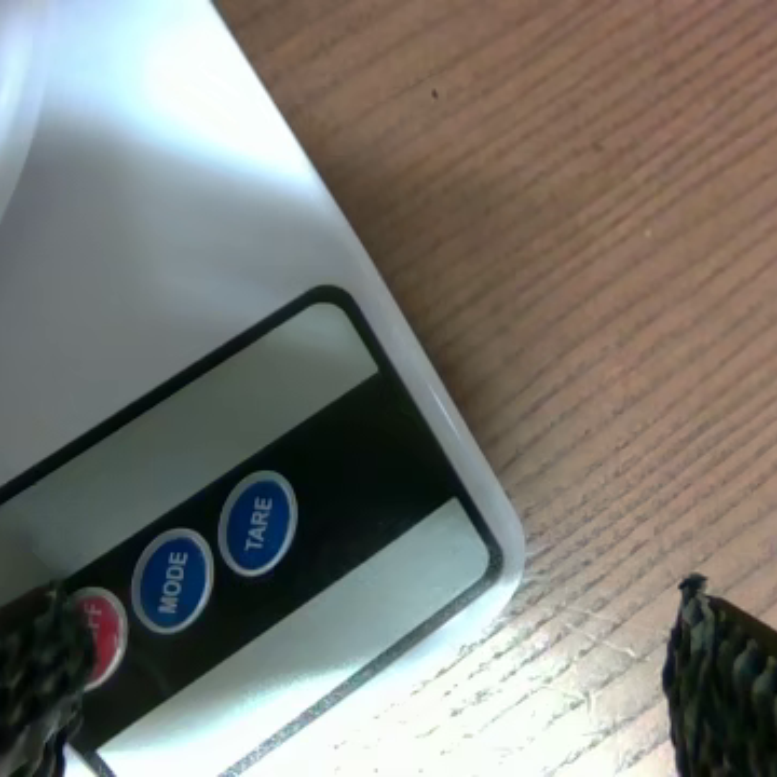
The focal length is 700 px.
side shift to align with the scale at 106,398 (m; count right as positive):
-0.036
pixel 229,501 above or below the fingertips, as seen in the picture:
above
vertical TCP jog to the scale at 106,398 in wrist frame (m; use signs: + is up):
0.030
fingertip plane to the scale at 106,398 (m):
0.012
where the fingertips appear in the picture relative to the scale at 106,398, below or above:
below
